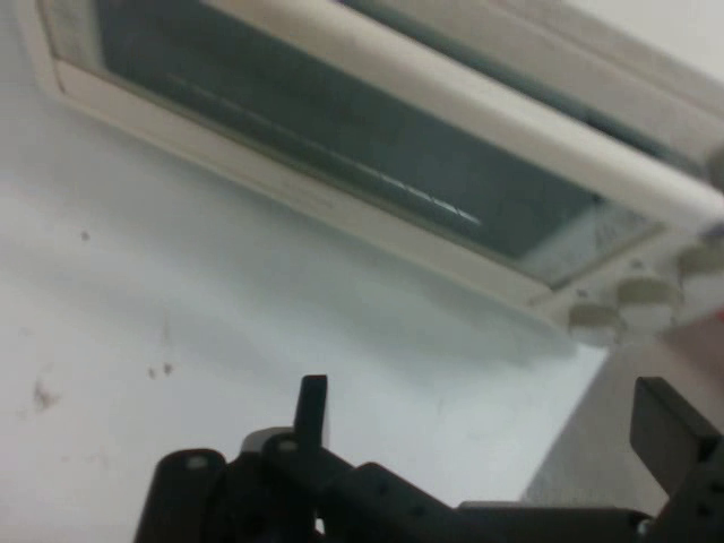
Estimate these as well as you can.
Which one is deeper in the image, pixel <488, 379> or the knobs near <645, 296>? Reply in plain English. Comparing how far the knobs near <645, 296> and pixel <488, 379> are from the camera, the farther is pixel <488, 379>.
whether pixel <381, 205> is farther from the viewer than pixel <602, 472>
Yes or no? no
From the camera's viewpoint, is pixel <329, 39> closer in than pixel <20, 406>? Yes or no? yes
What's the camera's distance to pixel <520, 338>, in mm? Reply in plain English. Pixel <520, 338> is at a depth of 566 mm.
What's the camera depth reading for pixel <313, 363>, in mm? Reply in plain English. The camera sees pixel <313, 363> at a depth of 521 mm.
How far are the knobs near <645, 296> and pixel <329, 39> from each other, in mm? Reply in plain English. Taking depth into account, the knobs near <645, 296> and pixel <329, 39> are 277 mm apart.
